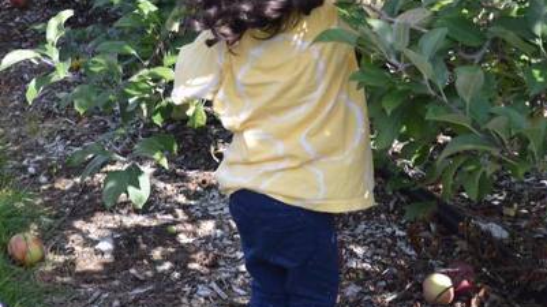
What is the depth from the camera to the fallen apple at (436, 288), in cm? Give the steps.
Edges: (438, 272), (438, 305)
Actual span parallel to the image plane ≈ 7.5 cm
Span in pixels = 305 − 272 = 33 px
Focal length ≈ 1260 px
Depth = focal length × actual span / span in pixels = 1260 × 7.5 / 33 = 286.4 cm
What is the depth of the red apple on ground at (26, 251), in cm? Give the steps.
Edges: (7, 249), (44, 249)
Actual span parallel to the image plane ≈ 9.7 cm
Span in pixels = 44 − 7 = 37 px
Depth = focal length × actual span / span in pixels = 1260 × 9.7 / 37 = 330.3 cm
